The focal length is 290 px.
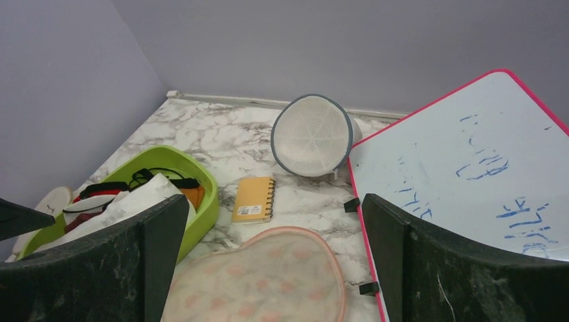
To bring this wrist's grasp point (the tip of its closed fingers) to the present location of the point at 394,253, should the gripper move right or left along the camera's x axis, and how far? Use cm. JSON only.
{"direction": "right", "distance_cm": 4.6}

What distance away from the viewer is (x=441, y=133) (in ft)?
1.545

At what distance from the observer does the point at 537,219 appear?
13.13 inches

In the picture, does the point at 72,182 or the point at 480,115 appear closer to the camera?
the point at 480,115

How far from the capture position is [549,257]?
0.311m

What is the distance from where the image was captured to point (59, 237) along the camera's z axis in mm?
597

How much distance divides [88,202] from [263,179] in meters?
0.348

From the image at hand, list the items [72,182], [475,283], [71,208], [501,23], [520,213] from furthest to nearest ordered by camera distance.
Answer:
[72,182] → [71,208] → [501,23] → [520,213] → [475,283]

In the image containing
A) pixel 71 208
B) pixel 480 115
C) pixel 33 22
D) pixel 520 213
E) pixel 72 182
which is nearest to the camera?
pixel 520 213

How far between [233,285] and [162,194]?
0.227 m

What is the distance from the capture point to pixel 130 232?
0.309ft

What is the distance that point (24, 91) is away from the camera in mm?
659

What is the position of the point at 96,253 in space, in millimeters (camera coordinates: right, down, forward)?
(-51, 24, 77)

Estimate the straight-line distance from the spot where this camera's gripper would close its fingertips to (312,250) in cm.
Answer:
36.3

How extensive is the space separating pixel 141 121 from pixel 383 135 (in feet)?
2.538

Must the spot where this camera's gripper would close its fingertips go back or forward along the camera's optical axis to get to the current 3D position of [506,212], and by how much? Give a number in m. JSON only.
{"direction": "forward", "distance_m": 0.208}

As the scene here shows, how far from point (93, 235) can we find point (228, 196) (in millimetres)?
547

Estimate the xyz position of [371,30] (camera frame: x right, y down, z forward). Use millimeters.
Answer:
(172, -269, 586)

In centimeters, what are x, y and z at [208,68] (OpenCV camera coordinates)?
(-22.9, -27.9, 84.9)

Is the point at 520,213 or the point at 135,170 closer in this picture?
the point at 520,213

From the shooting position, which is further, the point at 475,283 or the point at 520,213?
the point at 520,213

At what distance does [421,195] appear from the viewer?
1.451 feet

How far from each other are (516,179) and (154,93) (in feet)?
3.248

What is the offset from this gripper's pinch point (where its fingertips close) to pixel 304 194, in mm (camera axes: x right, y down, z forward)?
(43, 46, 445)

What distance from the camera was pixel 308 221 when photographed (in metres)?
0.551

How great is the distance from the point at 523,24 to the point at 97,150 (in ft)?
3.361

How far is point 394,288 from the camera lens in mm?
107
